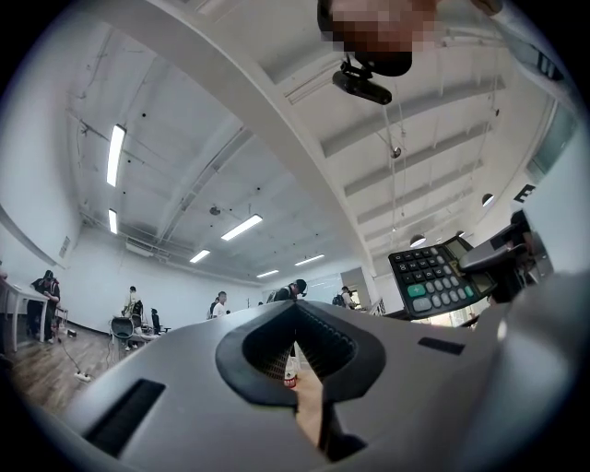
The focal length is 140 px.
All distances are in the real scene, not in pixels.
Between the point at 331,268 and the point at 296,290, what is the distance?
12.529ft

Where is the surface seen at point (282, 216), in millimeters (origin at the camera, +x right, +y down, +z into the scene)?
(-320, -506, 3858)

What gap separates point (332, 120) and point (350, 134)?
0.435 metres

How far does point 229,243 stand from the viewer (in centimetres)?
471.0

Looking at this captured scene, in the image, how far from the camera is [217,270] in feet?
16.785

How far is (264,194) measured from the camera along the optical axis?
10.183ft

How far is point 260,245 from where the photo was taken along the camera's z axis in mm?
5066

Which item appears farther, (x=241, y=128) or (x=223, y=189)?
(x=223, y=189)

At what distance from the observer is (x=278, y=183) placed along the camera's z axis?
9.493 ft

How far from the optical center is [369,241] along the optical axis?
527.7 centimetres

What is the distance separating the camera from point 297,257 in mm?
6120

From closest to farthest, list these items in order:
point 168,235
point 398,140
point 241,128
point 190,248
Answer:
1. point 241,128
2. point 398,140
3. point 168,235
4. point 190,248

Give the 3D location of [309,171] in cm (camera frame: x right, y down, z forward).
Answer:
(12.2, -50.7, 105.4)

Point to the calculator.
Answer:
(432, 278)

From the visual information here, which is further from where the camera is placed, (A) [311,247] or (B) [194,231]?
(A) [311,247]

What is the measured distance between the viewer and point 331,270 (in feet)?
17.814

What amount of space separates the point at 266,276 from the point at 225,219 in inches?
152.63

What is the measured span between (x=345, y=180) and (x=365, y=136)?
1.210m
